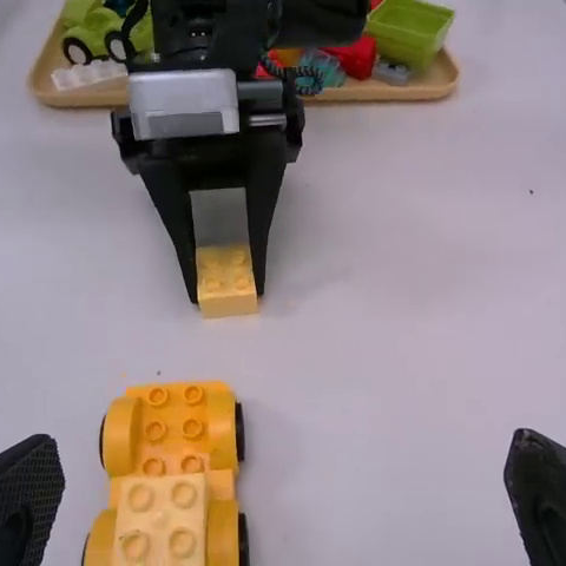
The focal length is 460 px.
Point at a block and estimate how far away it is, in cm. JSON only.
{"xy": [225, 271], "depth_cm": 25.8}
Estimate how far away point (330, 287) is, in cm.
27.8
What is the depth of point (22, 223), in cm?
30.6
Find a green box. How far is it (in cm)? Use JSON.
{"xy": [409, 28], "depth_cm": 42.0}
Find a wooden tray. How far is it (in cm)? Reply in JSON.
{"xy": [438, 81], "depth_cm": 41.8}
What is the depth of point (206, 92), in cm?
17.4
